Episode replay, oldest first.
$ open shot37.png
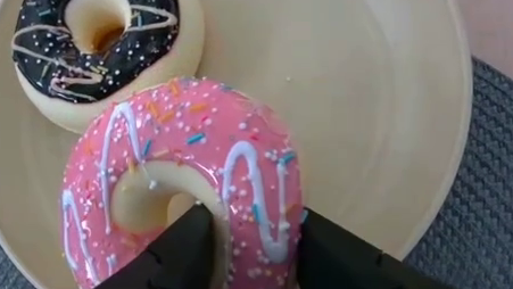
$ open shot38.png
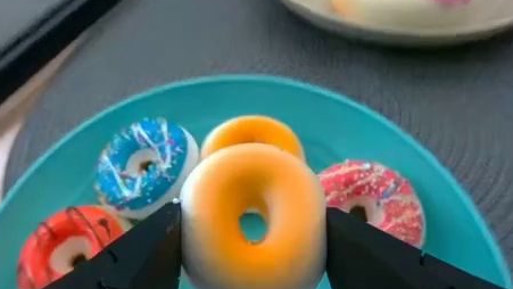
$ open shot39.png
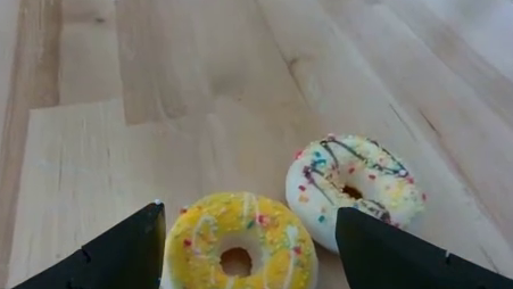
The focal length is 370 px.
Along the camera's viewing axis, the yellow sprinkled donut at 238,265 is 116 mm out.
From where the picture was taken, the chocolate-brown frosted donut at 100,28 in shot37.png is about 152 mm away.
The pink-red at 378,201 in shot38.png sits 149 mm from the camera.
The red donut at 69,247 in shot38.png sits 141 mm from the camera.
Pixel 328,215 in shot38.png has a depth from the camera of 103 mm.
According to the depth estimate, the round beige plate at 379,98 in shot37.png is 151 mm from the camera.
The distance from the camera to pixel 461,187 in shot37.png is 147 mm.
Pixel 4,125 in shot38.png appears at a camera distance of 211 mm.
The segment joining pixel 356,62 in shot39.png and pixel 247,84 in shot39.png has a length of 65 mm.
